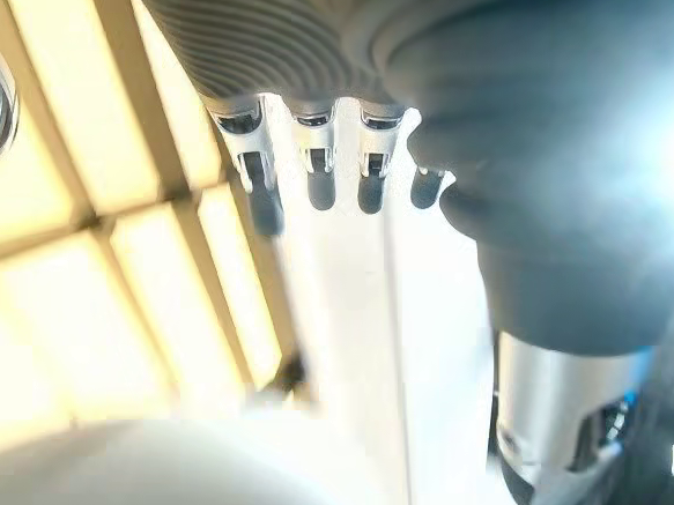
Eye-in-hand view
Query: Could you estimate how far the surface at (537,22) is from the camera? Use inches. Digits only.
Result: 2.0
Query: Is the surface at (320,87) in excess of 2 inches from the lens? Answer yes or no.
Result: Yes.
Query: hey which is further back, the surface at (186,414) or the surface at (105,491)
Result: surface at (186,414)
Query: depth from camera for the surface at (390,127)
Use inches. Digits only.
Result: 5.9
Query: Distance of the surface at (556,495) from the lens? Use inches. Digits only.
Result: 4.4
